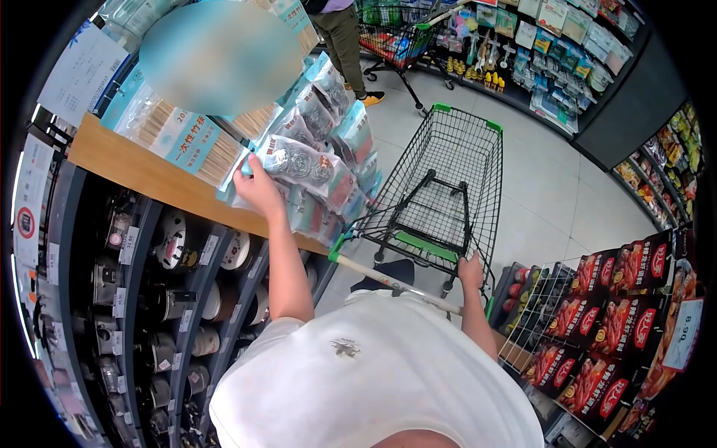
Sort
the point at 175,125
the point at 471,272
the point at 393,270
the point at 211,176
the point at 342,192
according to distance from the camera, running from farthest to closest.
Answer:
the point at 393,270 → the point at 342,192 → the point at 471,272 → the point at 211,176 → the point at 175,125

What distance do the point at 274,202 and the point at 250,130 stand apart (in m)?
0.147

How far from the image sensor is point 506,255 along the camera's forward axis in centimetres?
138.2

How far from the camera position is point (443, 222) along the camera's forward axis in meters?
1.159

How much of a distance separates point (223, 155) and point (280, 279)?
0.849 feet

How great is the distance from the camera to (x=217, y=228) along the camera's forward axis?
0.589 m

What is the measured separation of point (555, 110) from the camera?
1322mm

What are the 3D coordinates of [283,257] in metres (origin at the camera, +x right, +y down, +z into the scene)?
(-0.147, 0.058, 0.422)

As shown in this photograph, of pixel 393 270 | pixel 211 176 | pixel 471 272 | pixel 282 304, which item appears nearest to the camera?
pixel 211 176

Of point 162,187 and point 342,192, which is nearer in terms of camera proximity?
point 162,187

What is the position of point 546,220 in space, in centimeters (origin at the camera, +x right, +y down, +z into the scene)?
(142.6, -5.5, 134.1)

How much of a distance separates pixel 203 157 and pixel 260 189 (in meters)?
0.128

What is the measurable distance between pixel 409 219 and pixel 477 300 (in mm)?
703

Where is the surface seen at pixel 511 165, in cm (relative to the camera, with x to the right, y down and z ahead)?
(114.7, -47.6, 144.2)

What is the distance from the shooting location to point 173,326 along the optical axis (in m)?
0.624

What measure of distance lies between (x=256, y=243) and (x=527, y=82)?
226.6 cm

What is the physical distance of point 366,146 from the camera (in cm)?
84.5

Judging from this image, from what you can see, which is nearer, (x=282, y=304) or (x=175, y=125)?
(x=175, y=125)

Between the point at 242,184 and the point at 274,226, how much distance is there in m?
0.101

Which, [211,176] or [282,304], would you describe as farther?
[282,304]

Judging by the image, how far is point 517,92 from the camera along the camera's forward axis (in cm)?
144.9

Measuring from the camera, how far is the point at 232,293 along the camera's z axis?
0.793 meters

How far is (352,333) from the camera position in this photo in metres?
0.284
